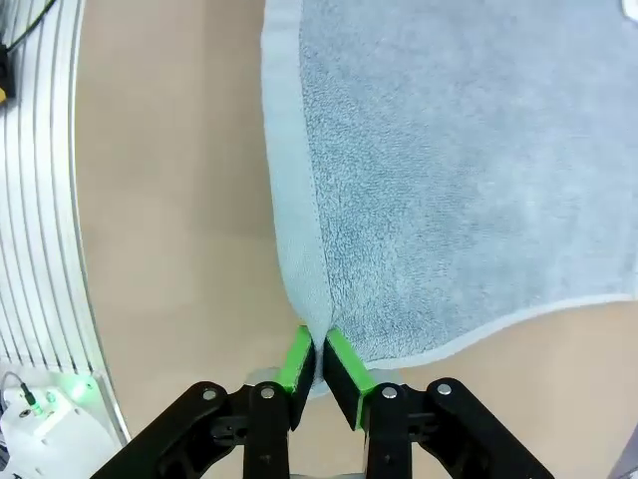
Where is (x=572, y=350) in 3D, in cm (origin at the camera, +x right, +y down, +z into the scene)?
(22.3, 9.2, 25.5)

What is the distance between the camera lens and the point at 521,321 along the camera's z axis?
0.800 feet

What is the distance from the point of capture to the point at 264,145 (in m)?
0.209

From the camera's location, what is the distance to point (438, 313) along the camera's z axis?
0.224 metres

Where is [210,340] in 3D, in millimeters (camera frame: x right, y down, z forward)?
(-76, 65, 238)

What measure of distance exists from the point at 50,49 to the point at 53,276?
285 mm

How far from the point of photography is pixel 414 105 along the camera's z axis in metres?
0.198

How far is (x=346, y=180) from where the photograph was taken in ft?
0.671

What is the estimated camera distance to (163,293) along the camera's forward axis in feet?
0.750

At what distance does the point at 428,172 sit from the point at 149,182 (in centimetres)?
17.4

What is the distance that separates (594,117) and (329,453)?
13.41 inches

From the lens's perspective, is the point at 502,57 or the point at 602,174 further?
the point at 602,174

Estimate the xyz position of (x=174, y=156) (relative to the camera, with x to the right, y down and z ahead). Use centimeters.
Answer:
(-9.1, -5.6, 20.8)

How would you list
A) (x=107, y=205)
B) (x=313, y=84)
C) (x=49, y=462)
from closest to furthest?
(x=313, y=84) → (x=107, y=205) → (x=49, y=462)

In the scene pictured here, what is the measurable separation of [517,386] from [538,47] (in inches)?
10.51

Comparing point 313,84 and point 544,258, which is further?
point 544,258

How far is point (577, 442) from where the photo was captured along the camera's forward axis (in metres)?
0.289

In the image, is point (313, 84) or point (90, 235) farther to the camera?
point (90, 235)

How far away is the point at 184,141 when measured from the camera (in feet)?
0.675

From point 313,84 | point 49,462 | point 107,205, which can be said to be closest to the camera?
point 313,84

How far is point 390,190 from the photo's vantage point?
208 mm

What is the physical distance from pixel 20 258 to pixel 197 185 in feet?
1.165

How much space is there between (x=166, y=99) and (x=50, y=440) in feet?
1.428
